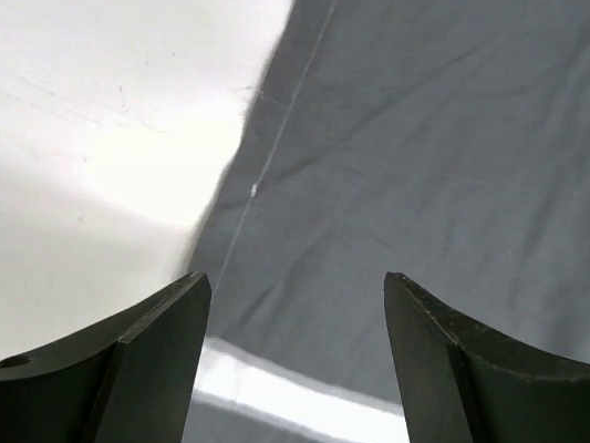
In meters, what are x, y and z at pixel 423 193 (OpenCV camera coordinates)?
(0.084, -0.018, 0.279)

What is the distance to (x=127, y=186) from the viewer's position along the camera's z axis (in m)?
0.243

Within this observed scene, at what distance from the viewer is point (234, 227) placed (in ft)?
0.842

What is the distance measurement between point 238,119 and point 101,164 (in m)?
0.079

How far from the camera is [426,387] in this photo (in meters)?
0.096

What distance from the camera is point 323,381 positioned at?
277 millimetres

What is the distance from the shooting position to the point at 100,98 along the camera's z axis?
236mm

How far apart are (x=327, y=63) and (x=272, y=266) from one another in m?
0.125

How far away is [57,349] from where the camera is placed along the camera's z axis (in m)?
0.083

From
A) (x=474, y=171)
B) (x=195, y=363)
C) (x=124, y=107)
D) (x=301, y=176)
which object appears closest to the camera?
(x=195, y=363)

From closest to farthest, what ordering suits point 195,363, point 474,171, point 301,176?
point 195,363 → point 301,176 → point 474,171

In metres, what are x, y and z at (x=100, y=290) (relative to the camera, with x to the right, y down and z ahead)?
(-0.109, 0.039, 0.245)

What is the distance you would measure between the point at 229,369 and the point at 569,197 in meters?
0.264

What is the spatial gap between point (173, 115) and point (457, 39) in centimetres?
18.3

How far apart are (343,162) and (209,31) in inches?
4.17

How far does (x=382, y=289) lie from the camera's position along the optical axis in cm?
27.9

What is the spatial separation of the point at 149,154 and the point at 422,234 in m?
0.174

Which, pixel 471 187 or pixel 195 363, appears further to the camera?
pixel 471 187

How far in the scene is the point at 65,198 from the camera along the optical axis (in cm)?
23.7

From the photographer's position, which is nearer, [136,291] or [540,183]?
[136,291]

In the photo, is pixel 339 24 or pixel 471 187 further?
pixel 471 187

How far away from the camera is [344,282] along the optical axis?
27.4cm

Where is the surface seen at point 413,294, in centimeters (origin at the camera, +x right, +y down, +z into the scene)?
(3.2, 2.0, 11.5)
